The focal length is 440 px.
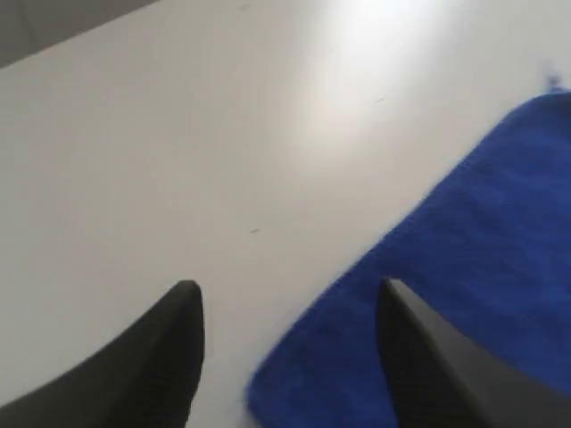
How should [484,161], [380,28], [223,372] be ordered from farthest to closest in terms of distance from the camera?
1. [380,28]
2. [484,161]
3. [223,372]

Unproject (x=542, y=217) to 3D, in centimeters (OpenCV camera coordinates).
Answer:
(15.1, 1.3, 25.9)

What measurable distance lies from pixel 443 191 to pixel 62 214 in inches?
8.97

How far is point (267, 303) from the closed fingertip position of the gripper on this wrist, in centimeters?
12.0

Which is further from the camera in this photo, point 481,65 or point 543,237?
point 481,65

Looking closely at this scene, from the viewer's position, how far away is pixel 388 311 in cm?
10.7

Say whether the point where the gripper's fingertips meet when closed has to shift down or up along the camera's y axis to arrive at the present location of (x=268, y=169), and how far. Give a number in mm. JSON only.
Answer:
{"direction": "up", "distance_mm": 47}

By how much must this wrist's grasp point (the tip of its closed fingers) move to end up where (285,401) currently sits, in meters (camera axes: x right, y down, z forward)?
(-0.001, 0.066, 0.090)

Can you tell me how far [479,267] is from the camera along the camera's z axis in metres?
0.242

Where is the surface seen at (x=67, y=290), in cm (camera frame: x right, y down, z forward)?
(-11.4, 5.1, 23.4)

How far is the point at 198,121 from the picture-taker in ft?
0.980

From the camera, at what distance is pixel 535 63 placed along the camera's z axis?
0.345 m

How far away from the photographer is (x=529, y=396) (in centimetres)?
6.6

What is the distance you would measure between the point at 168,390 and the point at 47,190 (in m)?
0.215

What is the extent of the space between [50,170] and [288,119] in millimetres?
155

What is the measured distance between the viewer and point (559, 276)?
24.0 centimetres

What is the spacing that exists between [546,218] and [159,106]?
0.254 meters

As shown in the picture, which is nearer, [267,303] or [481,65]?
[267,303]

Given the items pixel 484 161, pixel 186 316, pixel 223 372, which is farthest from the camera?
pixel 484 161

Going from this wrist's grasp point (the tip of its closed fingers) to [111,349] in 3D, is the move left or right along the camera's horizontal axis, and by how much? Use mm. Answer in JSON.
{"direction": "left", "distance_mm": 34}

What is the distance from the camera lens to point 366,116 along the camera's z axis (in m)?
0.311

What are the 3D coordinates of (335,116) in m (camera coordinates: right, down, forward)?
(0.037, -0.055, 0.309)

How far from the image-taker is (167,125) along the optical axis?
295 millimetres

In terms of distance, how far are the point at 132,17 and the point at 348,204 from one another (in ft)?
0.759

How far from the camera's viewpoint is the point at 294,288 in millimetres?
241

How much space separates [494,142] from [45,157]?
288mm

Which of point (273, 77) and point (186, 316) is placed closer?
point (186, 316)
